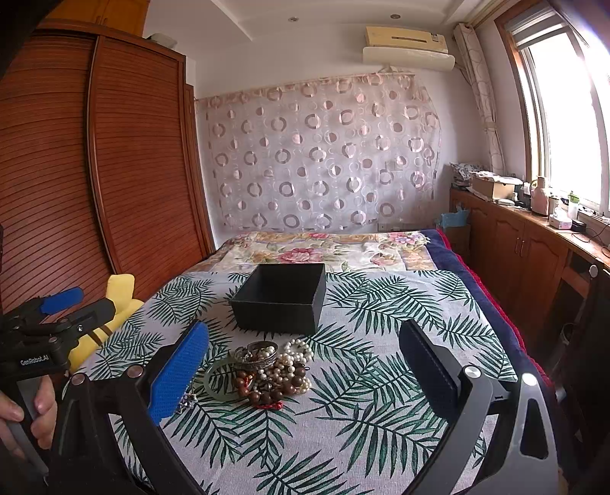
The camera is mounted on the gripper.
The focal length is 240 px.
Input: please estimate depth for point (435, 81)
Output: 1.50 m
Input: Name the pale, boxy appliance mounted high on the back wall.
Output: An air conditioner
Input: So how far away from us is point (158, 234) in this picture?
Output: 1.07 m
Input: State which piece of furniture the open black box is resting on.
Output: The bed
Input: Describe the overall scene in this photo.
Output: This is a bedroom with a large bed covered by patterned fabric, with an open black box and a pile of beaded jewelry on it. A tall reddish-brown wardrobe stands on the left, and a wooden counter with cabinets runs beneath a bright window on the right. Black gripper parts reach in from the lower edge, and a hand is visible at the lower left.
